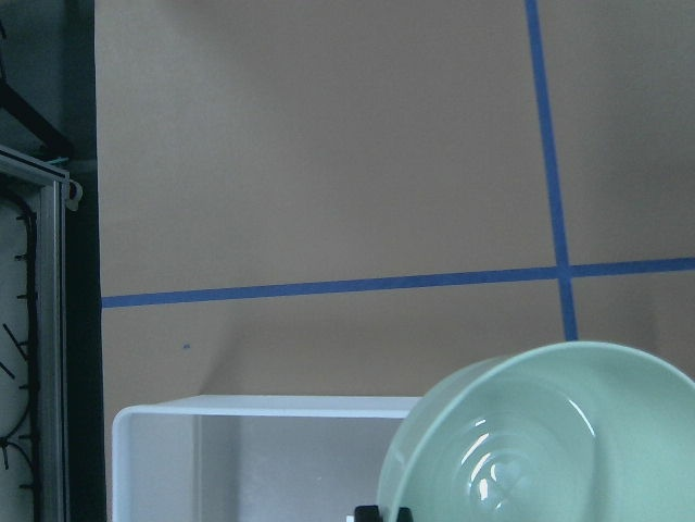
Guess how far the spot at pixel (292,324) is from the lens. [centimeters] The spot at pixel (292,324) sits about 43.1 centimeters away.
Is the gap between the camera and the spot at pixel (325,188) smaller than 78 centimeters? yes
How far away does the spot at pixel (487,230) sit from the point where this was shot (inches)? Looks like 16.4 inches.
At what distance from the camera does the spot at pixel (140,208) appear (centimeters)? 45.9 centimeters.
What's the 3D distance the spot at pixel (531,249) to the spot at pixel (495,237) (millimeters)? Close to 30 millimeters.
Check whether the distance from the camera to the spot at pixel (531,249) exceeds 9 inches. yes
